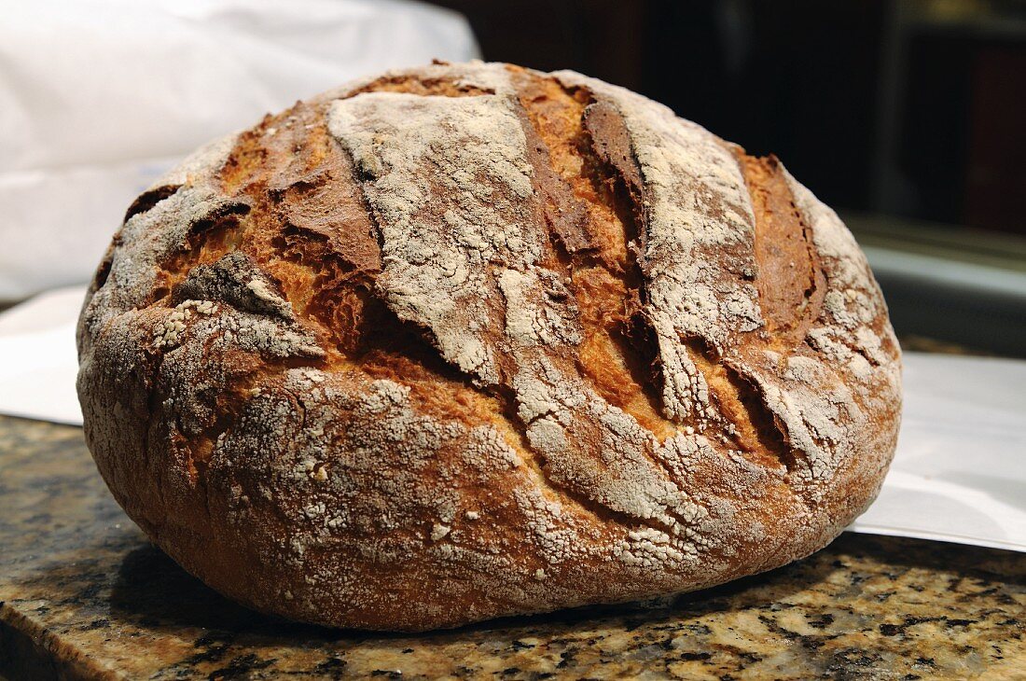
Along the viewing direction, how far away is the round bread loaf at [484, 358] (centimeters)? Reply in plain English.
Looks like 46.9 centimetres.

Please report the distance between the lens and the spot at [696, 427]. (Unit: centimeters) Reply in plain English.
The camera is 47.8 centimetres from the spot at [696, 427].

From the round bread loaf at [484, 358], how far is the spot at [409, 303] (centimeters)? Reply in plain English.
2.7 centimetres

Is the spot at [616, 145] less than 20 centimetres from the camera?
no

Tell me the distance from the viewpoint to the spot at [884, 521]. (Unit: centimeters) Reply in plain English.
That's 54.3 centimetres.

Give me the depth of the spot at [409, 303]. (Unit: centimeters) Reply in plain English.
Depth: 47.1 centimetres.

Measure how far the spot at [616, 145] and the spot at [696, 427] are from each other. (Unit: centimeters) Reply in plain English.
That's roughly 10.1 centimetres.

